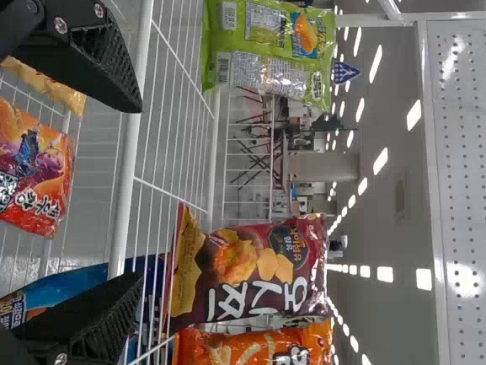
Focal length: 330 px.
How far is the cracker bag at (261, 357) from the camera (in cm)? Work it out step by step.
Actual size ≈ 21.3 cm
Edge pixels: (174, 357), (330, 357)
Size in pixels = 330 - 174 = 156 px
Distance = focal length × actual size / size in pixels = 330 × 21.3 / 156 = 45.1 cm
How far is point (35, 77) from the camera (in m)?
0.465
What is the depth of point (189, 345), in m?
0.405
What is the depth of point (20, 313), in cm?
41.3
